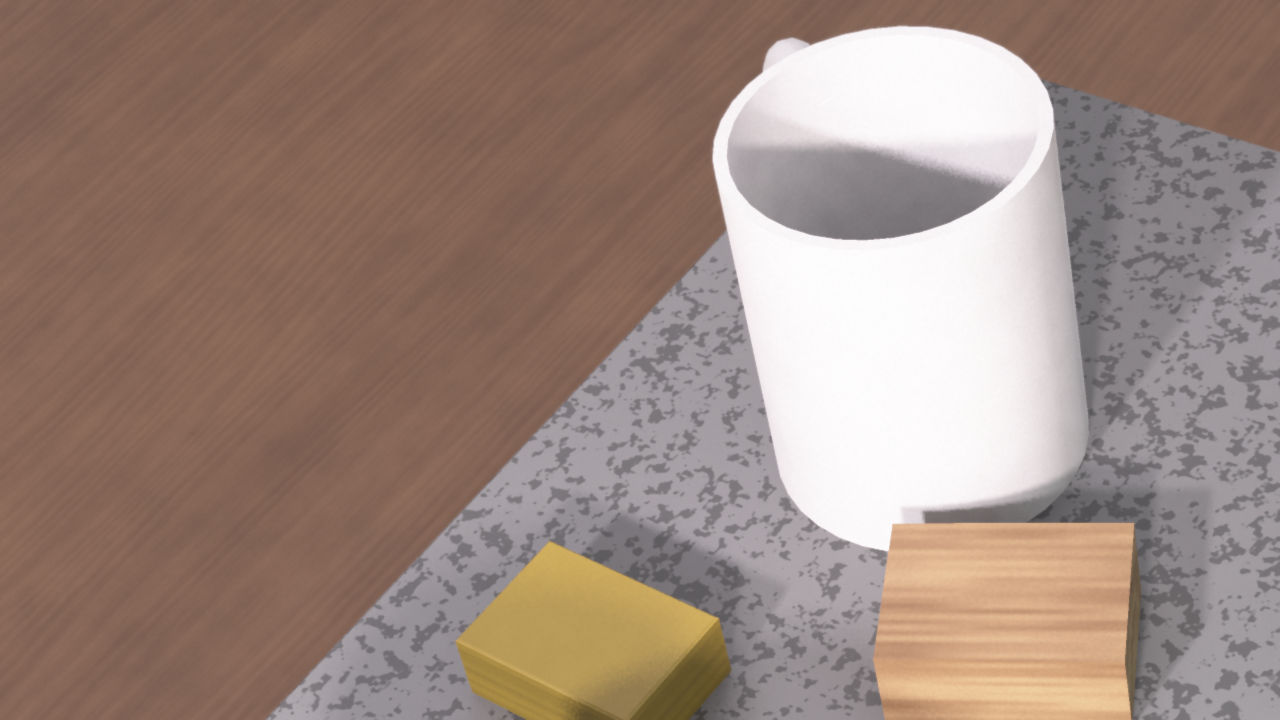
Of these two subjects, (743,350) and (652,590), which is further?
(743,350)

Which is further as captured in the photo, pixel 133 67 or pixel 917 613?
pixel 133 67

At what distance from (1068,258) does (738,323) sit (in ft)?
0.365

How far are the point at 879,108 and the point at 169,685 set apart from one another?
3.923ft

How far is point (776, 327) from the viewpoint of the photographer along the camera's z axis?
0.677m

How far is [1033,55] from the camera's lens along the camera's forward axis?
6.899ft

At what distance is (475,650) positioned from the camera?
68.5 centimetres

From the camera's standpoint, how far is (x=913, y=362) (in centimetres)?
66.6

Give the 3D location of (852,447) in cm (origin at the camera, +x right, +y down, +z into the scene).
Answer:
(4.7, 1.9, 68.9)

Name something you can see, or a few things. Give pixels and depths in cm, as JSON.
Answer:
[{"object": "block", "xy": [1009, 622], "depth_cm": 66.0}]

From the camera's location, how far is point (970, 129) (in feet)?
2.313

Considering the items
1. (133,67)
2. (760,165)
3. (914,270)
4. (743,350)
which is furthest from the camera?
(133,67)

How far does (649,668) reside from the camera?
672mm

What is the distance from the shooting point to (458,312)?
6.630ft

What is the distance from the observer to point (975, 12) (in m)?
2.147

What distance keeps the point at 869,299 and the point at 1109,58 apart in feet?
4.818

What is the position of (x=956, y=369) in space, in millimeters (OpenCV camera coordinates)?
(68, 2, 669)

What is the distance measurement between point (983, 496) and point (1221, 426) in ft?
0.206
